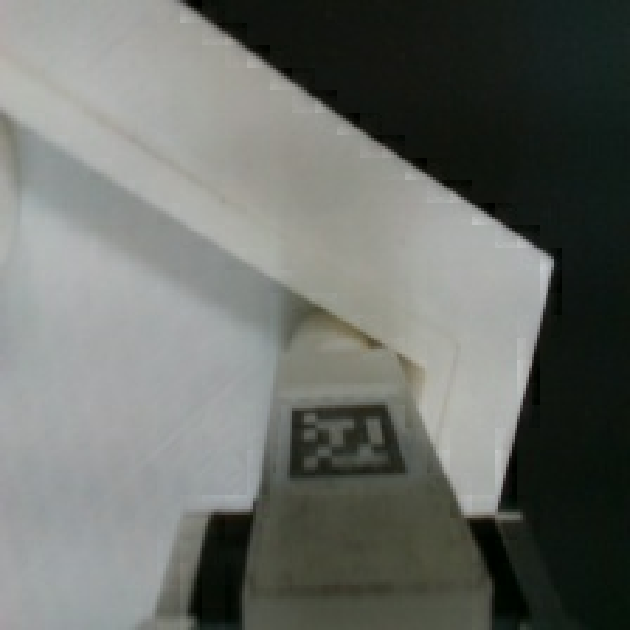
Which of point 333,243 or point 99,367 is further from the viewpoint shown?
point 99,367

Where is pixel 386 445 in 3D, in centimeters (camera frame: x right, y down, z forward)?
(1.2, 1.3, 7.8)

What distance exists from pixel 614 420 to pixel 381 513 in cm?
13.3

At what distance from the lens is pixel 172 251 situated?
140 millimetres

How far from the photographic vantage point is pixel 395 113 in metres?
0.140

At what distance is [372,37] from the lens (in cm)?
13.8

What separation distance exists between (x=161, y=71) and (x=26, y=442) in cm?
8.7

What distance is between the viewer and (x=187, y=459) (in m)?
0.148

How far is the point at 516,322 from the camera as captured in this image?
12.3cm

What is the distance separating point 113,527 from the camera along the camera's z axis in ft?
0.487

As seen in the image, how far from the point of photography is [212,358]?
0.144 m

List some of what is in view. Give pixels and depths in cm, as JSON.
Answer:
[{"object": "leg", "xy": [330, 330], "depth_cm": 12.5}]

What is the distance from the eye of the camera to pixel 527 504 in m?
0.159

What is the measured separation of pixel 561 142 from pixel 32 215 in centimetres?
16.7

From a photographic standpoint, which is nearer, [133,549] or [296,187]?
[296,187]

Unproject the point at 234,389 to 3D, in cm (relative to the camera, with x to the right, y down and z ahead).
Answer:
(-2.8, 1.5, 14.6)

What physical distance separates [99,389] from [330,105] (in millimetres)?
90
